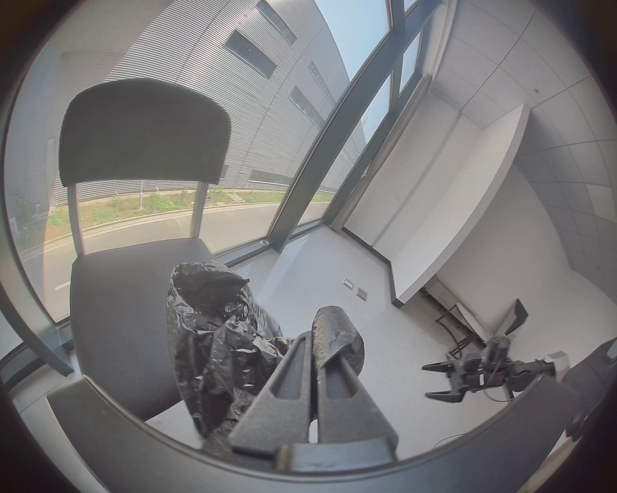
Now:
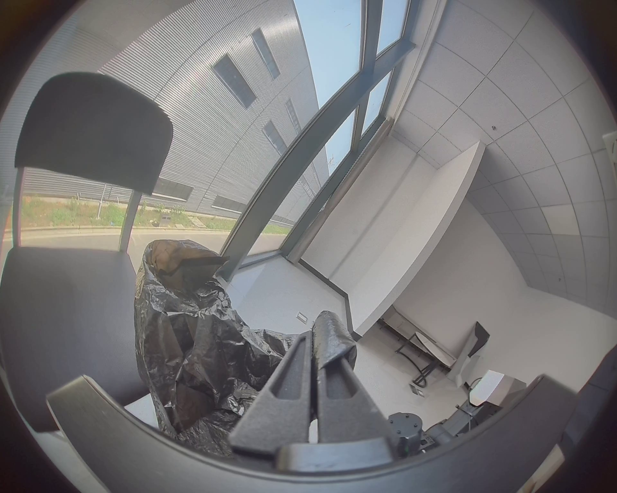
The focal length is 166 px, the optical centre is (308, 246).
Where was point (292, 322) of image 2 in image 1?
[338, 290]
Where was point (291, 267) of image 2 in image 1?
[335, 235]
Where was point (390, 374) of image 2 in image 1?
[428, 343]
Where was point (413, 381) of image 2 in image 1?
[449, 352]
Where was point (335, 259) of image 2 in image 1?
[378, 226]
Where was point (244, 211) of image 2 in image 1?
[289, 187]
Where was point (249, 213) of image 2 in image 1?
[294, 190]
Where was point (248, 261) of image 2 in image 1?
[296, 232]
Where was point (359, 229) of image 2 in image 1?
[402, 195]
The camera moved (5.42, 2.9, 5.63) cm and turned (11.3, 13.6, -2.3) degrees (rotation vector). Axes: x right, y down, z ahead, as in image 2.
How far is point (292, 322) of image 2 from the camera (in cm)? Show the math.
In image 1: (338, 290)
Lens distortion: small
With the camera's turn undone = (338, 290) rotated by (-11.3, -13.6, 2.3) degrees = (296, 327)
Disparity in y = 327 − 322 = 5 px, too small to triangulate
Depth ≈ 133.0 cm
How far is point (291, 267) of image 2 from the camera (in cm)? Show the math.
In image 1: (335, 235)
Lens distortion: small
With the camera's turn undone = (335, 235) rotated by (-11.3, -13.6, 2.3) degrees = (295, 268)
Disparity in x = 295 − 291 = 4 px, too small to triangulate
Depth ≈ 250.6 cm
